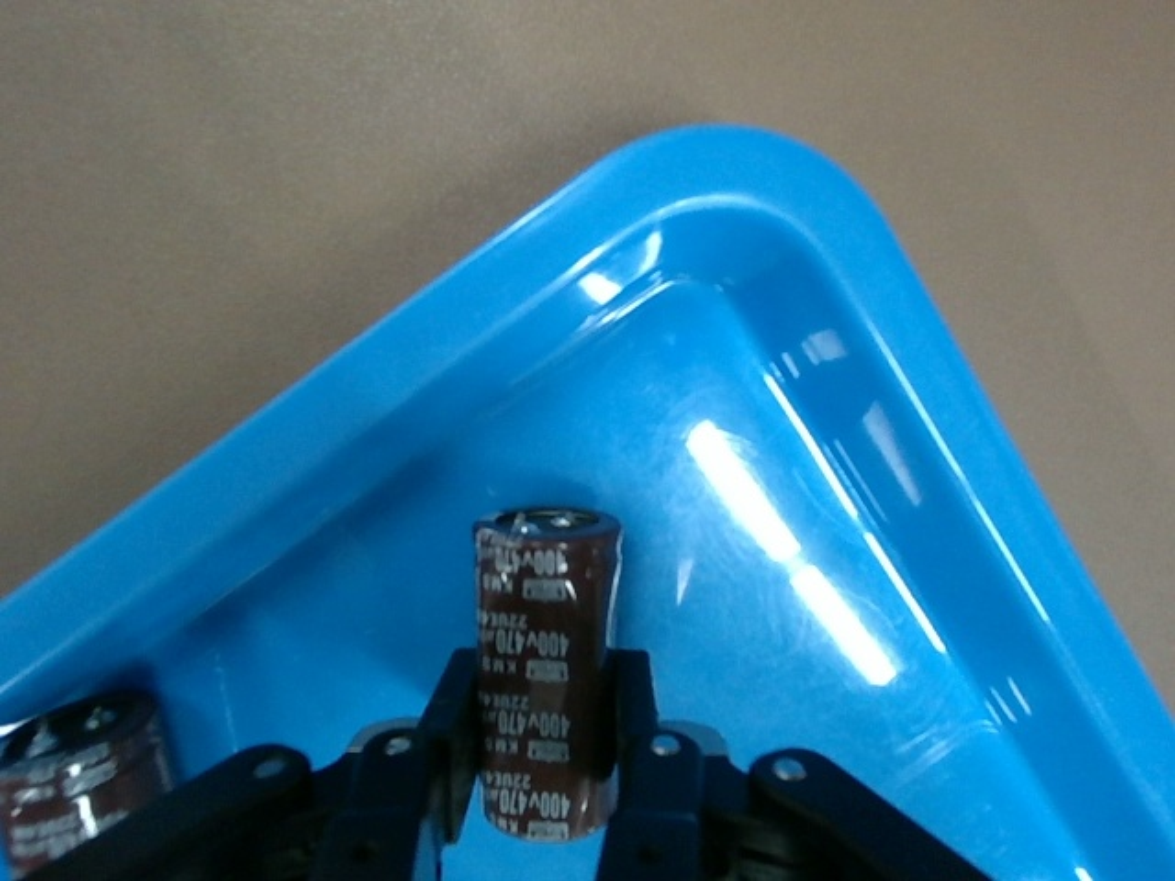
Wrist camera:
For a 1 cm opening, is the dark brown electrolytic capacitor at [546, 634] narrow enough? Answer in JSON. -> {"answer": false}
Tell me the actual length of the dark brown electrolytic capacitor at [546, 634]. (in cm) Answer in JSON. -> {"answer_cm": 6.4}
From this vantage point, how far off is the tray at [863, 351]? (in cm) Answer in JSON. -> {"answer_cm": 12.5}
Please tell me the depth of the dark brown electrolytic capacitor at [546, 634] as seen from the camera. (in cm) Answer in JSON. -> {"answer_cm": 13.1}
